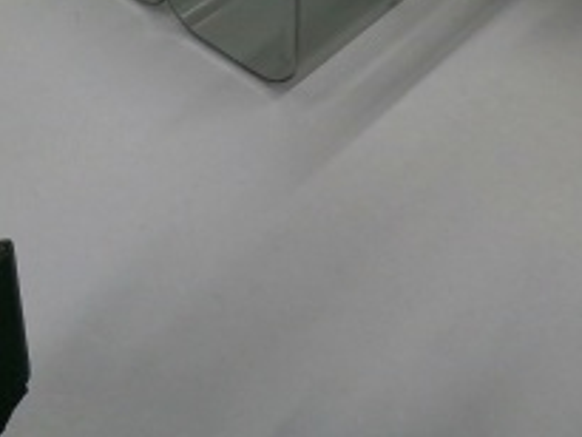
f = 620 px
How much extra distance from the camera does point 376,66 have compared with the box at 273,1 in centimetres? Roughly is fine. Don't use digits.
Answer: Four centimetres.
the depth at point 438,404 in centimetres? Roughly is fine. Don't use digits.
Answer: Fifteen centimetres.
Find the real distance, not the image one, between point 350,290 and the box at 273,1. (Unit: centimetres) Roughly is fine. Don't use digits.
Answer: Eight centimetres.
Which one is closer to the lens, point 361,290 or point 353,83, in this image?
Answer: Point 361,290.
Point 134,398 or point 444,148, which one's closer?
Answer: Point 134,398.
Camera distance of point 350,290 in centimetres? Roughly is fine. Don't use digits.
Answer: Sixteen centimetres.
